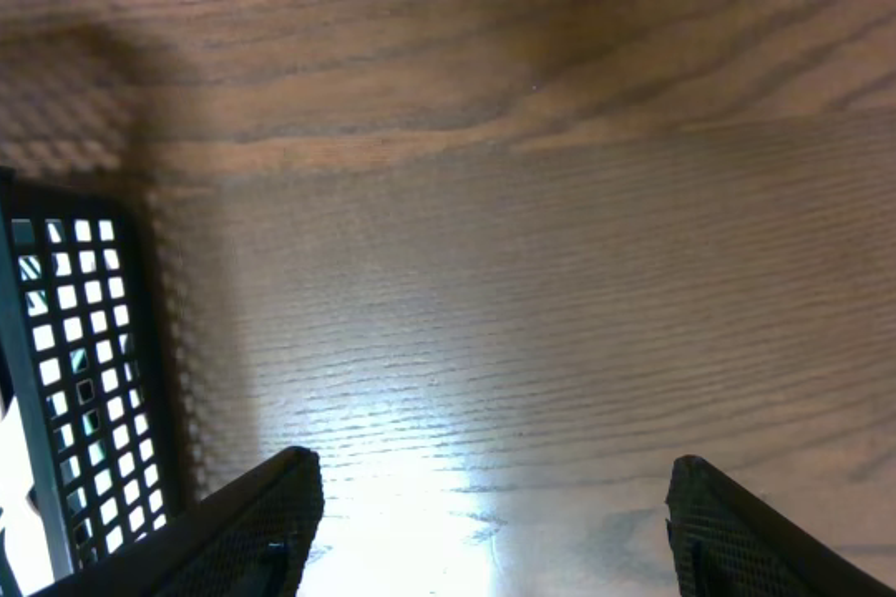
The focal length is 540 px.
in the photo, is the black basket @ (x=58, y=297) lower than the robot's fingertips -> No.
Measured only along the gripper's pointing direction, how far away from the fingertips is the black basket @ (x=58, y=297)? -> It's 10.3 cm.
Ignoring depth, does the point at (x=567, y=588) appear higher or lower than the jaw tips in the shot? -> The point at (x=567, y=588) is lower in the shot.
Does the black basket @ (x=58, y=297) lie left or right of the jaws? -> My answer: left.
